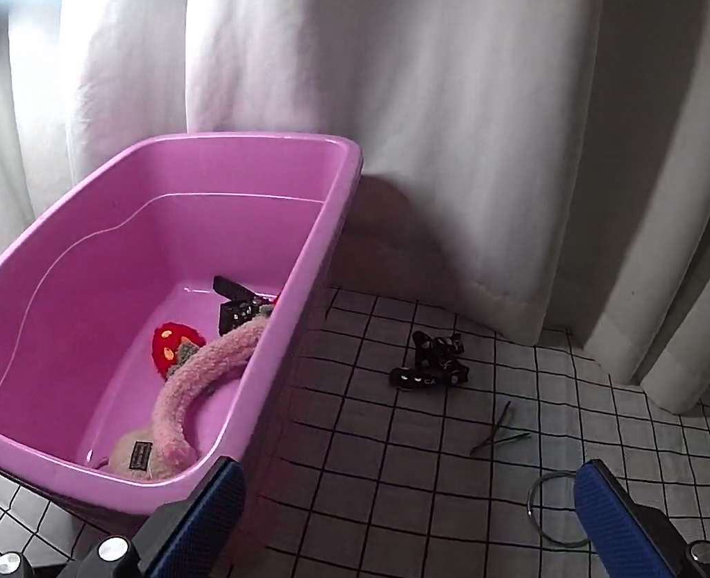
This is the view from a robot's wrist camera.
| farthest of the spot at pixel <88, 144> and the spot at pixel <367, 242> | The spot at pixel <367, 242> |
| real distance the spot at pixel <609, 442> to the spot at pixel <78, 154> | 618 mm |
| the fluffy pink headband depth | 372 mm |
| black bow clip in view | Yes |
